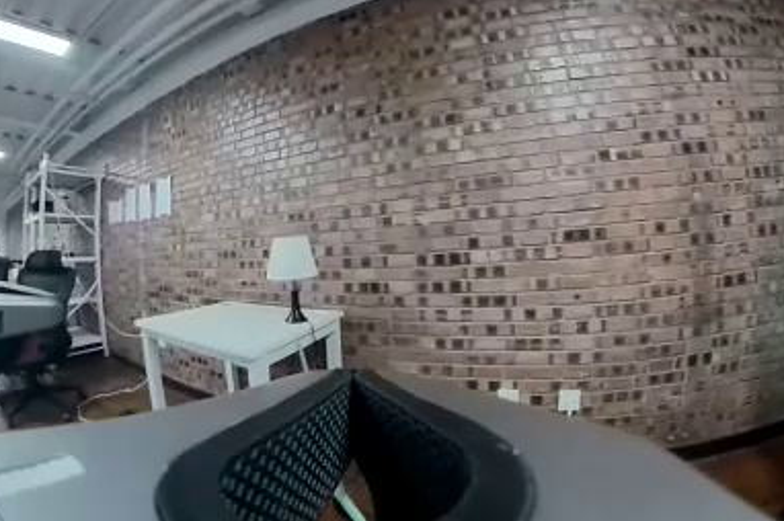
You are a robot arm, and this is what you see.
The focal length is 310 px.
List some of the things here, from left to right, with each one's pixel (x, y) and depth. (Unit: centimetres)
white paper sheet: [163, 187], 216.8 cm
white office desk: [249, 337], 106.8 cm
white table lamp: [292, 259], 124.5 cm

